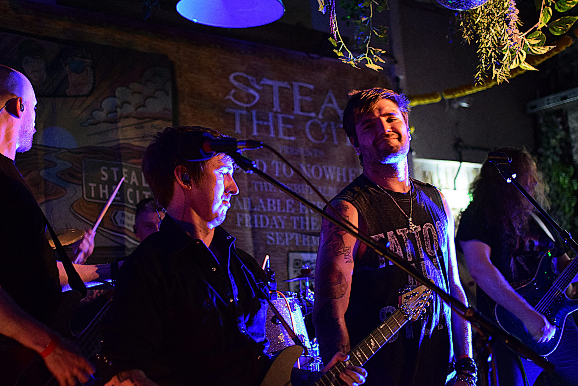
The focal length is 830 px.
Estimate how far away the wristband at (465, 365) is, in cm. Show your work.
Edges: (454, 366), (476, 366)
Physical size ~ 7.2 cm
Size in pixels = 476 - 454 = 22 px
Distance = focal length * physical size / size in pixels = 830 * 7.2 / 22 = 271.6 cm
